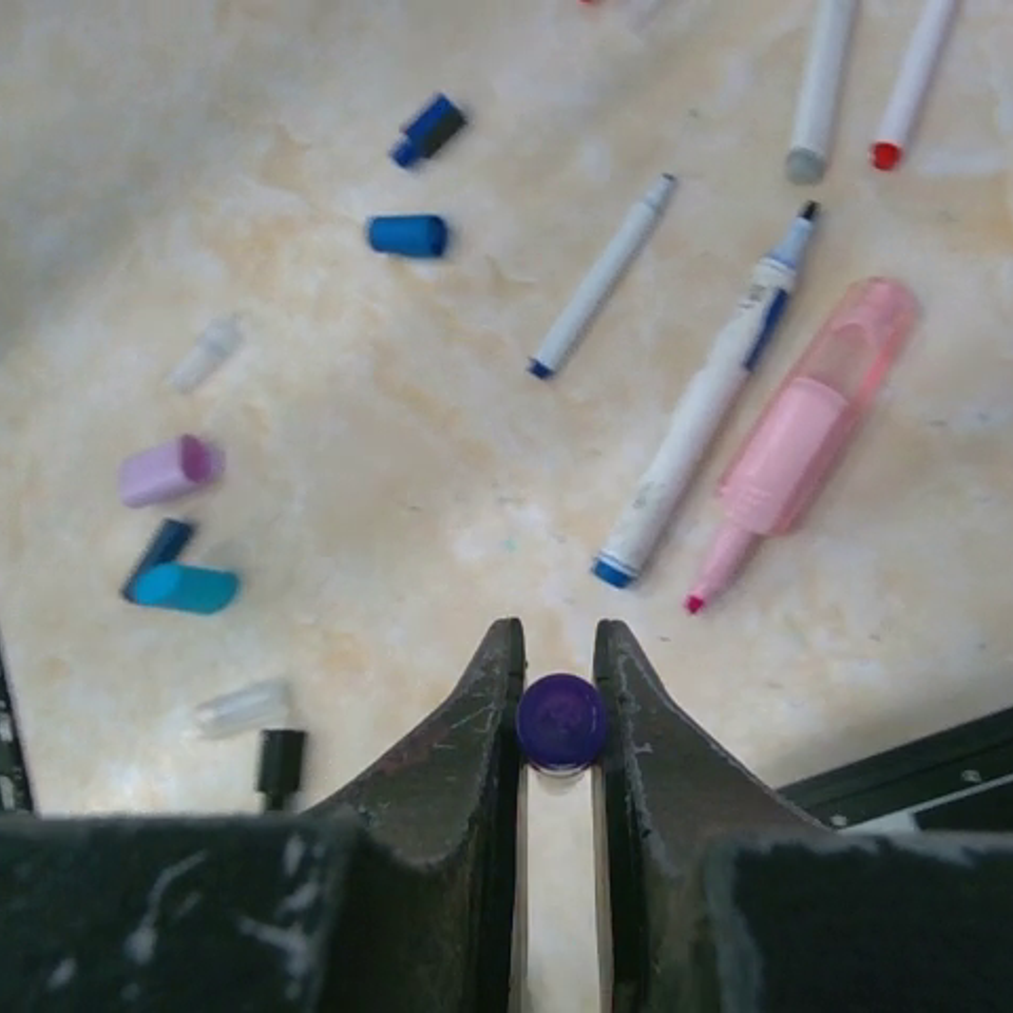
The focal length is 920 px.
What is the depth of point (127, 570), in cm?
40.7
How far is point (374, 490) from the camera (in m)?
0.355
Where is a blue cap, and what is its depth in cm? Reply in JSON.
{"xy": [404, 233], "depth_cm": 35.7}
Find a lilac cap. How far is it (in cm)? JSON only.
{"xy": [180, 465], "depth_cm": 37.9}
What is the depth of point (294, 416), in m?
0.381
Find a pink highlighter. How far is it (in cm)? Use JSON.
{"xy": [781, 465], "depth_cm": 27.5}
